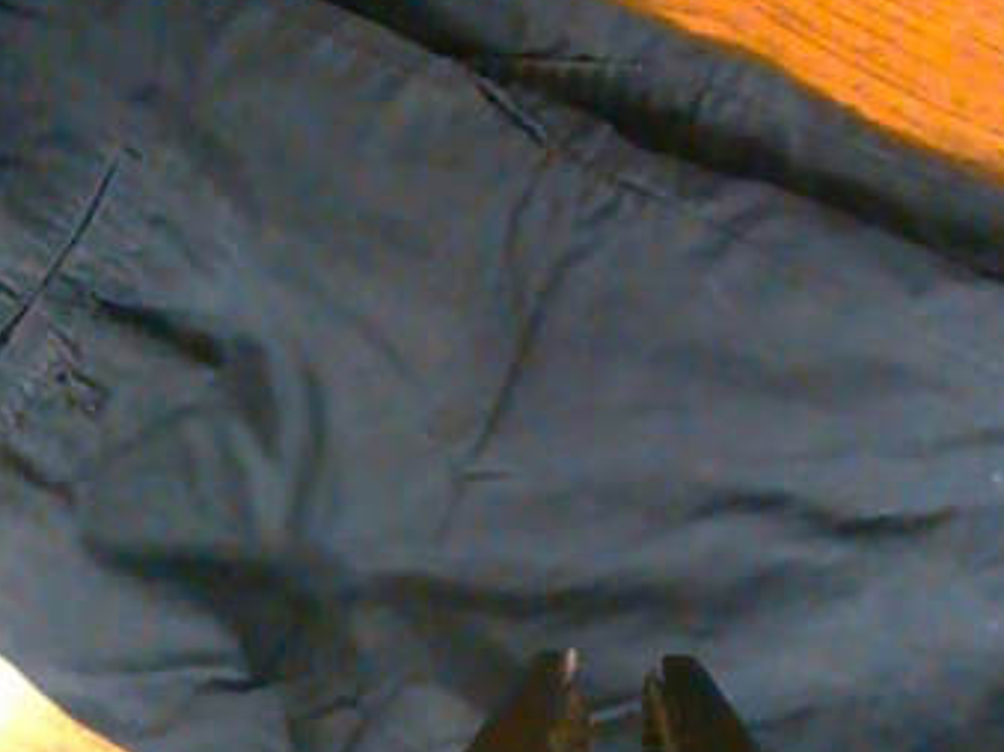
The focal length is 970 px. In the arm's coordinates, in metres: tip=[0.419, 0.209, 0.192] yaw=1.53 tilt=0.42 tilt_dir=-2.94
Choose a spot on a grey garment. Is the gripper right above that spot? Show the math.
Grey garment: pixel (396, 340)
Going straight down, the gripper lands at: (682, 453)
Offset right in the picture ≈ -0.086 m
Offset up in the picture ≈ 0.033 m
Picture right, in the arm's axes = (cos(yaw), sin(yaw)) = (cos(1.53), sin(1.53)) = (0.041, 0.999)
Picture up, in the arm's axes = (-sin(yaw), cos(yaw)) = (-0.999, 0.041)
Move = offset right * picture right + offset up * picture up = -0.086 * (0.041, 0.999) + 0.033 * (-0.999, 0.041) = (-0.036, -0.085) m
Target = tip + move = (0.419, 0.209) + (-0.036, -0.085) = (0.383, 0.124) m
Distance to move = sqrt((-0.036)^2 + (-0.085)^2) = 0.092 m
Lined up (within 0.02 m)? 0.092 >= 0.02, so no
